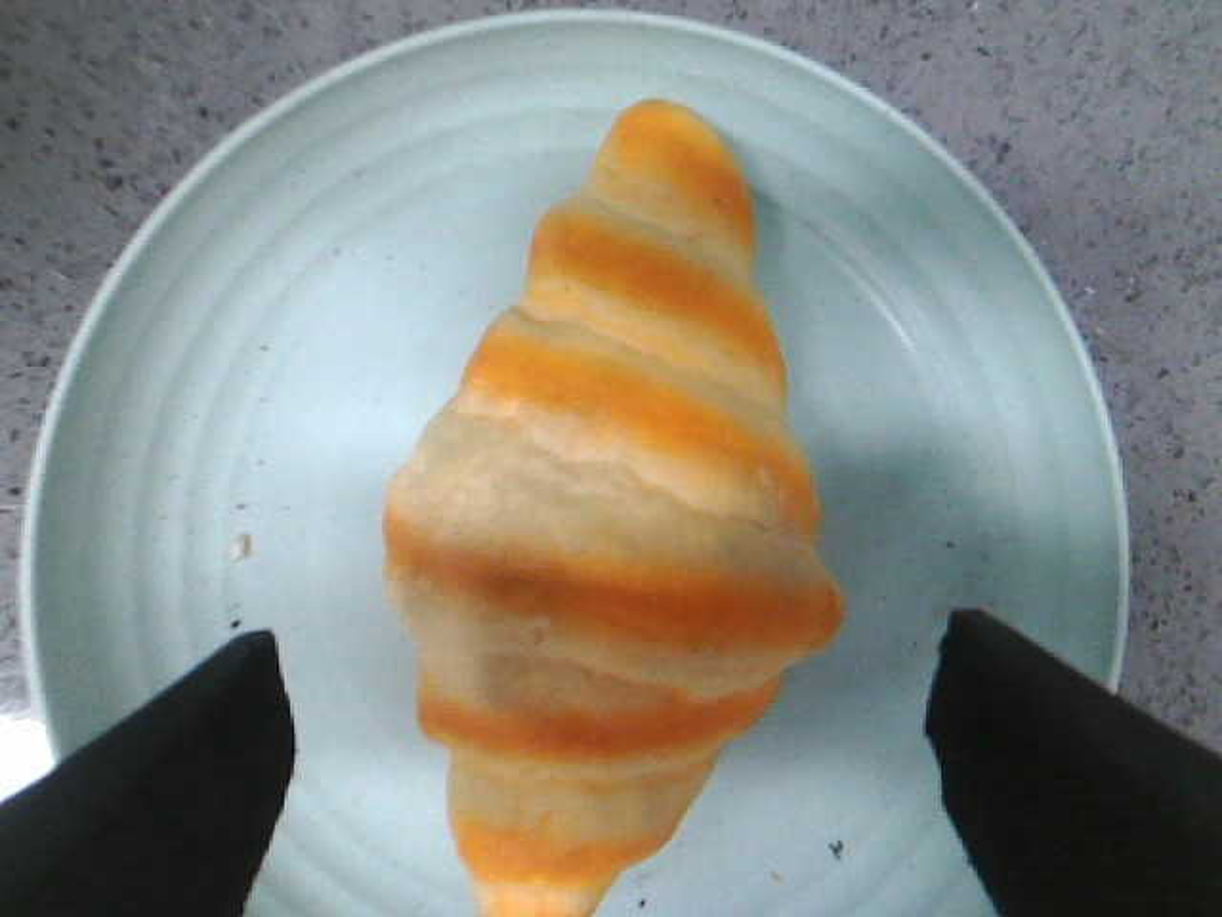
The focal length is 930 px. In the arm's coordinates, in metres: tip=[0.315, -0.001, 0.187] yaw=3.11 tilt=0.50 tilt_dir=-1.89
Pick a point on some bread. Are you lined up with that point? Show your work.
Bread: at (608, 581)
Spot straight below the gripper: (592, 663)
Offset right in the picture ≈ 0.003 m
Offset up in the picture ≈ 0.013 m
Picture right, in the arm's axes = (cos(yaw), sin(yaw)) = (cos(3.11), sin(3.11)) = (-1.000, 0.032)
Picture up, in the arm's axes = (-sin(yaw), cos(yaw)) = (-0.032, -1.000)
Move = offset right · picture right + offset up · picture up = 0.003 · (-1.000, 0.032) + 0.013 · (-0.032, -1.000) = (-0.003, -0.013) m
Target = tip + move = (0.315, -0.001) + (-0.003, -0.013) = (0.312, -0.014) m
Length of the move = √((-0.003)² + (-0.013)²) = 0.013 m
Lined up (within 0.02 m)? 0.013 < 0.02, so yes
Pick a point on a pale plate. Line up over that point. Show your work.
Pale plate: at (291, 316)
Spot straight below the gripper: (592, 663)
Offset right in the picture ≈ -0.053 m
Offset up in the picture ≈ 0.066 m
Picture right, in the arm's axes = (cos(yaw), sin(yaw)) = (cos(3.11), sin(3.11)) = (-1.000, 0.032)
Picture up, in the arm's axes = (-sin(yaw), cos(yaw)) = (-0.032, -1.000)
Move = offset right · picture right + offset up · picture up = -0.053 · (-1.000, 0.032) + 0.066 · (-0.032, -1.000) = (0.051, -0.068) m
Target = tip + move = (0.315, -0.001) + (0.051, -0.068) = (0.366, -0.069) m
Length of the move = √(0.051² + (-0.068)²) = 0.085 m
Lined up before moving (within 0.02 m)? 0.085 ≥ 0.02, so no
